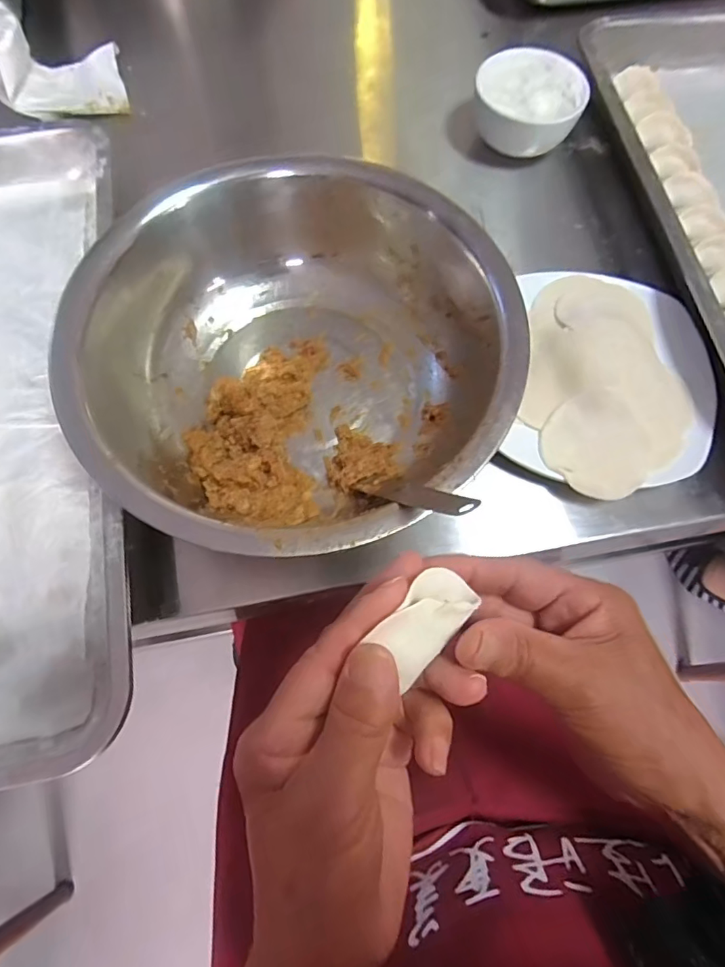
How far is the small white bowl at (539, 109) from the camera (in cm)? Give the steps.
Edge pixels: (474, 100), (589, 100)
True span ≈ 10.6 cm
Span in the image = 589 - 474 = 115 px
Focal length ≈ 510 px
Distance = focal length * true span / span in the image = 510 * 10.6 / 115 = 47.0 cm
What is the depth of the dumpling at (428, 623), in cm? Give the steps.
Edge pixels: (480, 597), (399, 690)
True span ≈ 5.1 cm
Span in the image = sqrt((480 - 399)^2 + (690 - 597)^2) = 123 px
Distance = focal length * true span / span in the image = 510 * 5.1 / 123 = 21.1 cm
